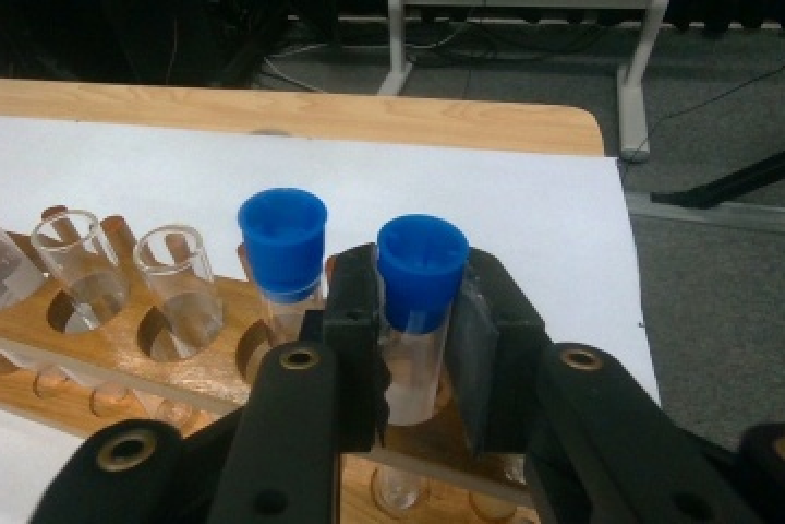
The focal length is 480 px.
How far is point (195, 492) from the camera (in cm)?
6.0
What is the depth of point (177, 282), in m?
0.105
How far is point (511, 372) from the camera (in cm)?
7.4
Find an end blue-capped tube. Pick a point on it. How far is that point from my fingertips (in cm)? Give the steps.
Where the fingertips would meet: pixel (402, 289), depth ≈ 11.2 cm
End blue-capped tube: pixel (421, 243), depth ≈ 9.0 cm
Forward = object depth − fingertip depth = 9.0 − 11.2 = -2.2 cm
Right of the fingertips ≈ 0.2 cm
Down from the fingertips ≈ -1.0 cm
Distance = √(forward² + right² + down²) = √((-2.2)² + 0.2² + (-1.0)²) = 2.4 cm
